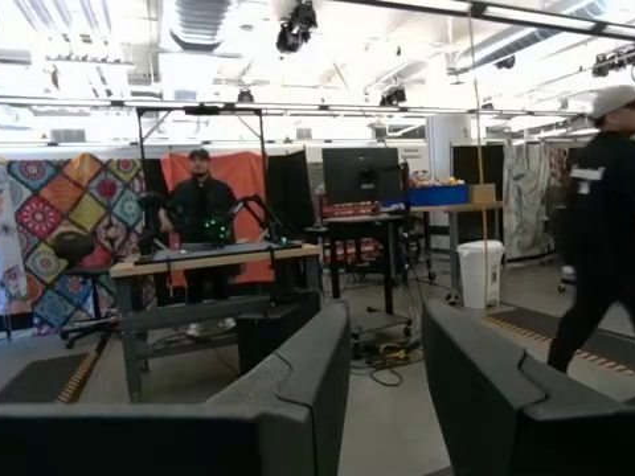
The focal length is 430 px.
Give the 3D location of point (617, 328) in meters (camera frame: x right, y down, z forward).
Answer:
(2.285, 0.691, 3.078)

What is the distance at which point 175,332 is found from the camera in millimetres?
3002

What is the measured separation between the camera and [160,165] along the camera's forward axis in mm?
4674

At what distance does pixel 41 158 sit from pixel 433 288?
14.183ft

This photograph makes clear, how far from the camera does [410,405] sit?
2.263 meters

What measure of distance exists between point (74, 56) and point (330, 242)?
3250mm

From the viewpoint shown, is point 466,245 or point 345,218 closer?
point 345,218

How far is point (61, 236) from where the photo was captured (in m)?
4.357

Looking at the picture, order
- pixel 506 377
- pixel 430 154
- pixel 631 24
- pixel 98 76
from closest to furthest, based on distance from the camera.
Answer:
1. pixel 506 377
2. pixel 631 24
3. pixel 98 76
4. pixel 430 154

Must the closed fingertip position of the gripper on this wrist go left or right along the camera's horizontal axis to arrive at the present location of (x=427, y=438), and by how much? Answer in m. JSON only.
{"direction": "right", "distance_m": 0.496}

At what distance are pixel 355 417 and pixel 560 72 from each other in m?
5.392

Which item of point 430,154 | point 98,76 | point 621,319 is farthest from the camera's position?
point 430,154

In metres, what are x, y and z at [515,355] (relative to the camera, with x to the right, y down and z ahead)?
(0.034, 0.020, 0.072)

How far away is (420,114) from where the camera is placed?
18.053 feet

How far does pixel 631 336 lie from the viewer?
9.427 ft

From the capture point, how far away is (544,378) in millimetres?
63

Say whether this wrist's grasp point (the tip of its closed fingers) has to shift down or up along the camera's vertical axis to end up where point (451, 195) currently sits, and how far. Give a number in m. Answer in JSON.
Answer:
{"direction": "up", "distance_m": 0.398}

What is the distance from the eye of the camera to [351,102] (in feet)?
18.343

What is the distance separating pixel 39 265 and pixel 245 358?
130.96 inches

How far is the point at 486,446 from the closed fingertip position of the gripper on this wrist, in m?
0.045

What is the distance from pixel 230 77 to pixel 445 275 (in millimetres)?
3510

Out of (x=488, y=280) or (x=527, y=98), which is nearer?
(x=488, y=280)

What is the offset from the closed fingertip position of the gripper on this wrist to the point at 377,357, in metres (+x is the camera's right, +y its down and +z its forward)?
(0.407, 0.814, 2.847)

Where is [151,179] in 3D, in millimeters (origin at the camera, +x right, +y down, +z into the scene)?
(-1735, -619, 4639)

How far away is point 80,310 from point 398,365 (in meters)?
3.422

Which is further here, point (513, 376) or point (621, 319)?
point (621, 319)

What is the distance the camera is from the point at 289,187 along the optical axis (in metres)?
3.484
